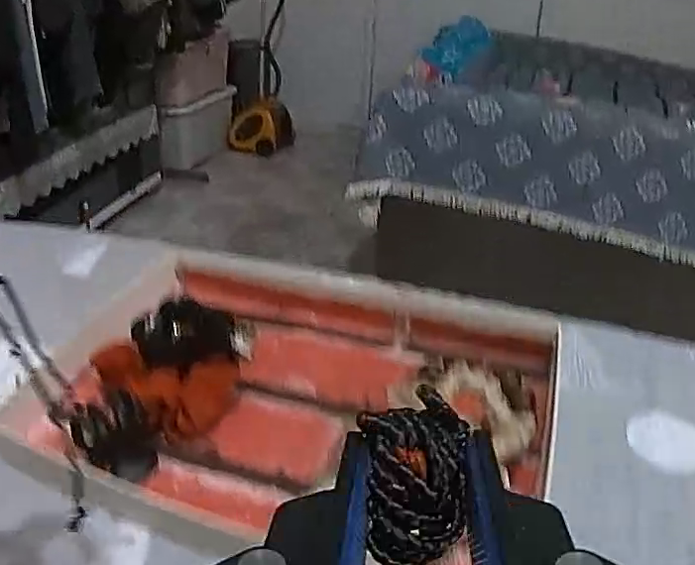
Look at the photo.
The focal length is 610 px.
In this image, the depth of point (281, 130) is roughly 320 centimeters.
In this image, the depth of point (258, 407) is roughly 40 centimeters.
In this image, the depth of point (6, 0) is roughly 141 centimeters.
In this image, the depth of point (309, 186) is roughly 280 centimeters.
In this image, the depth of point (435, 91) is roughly 142 centimeters.
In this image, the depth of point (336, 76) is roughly 344 centimeters.
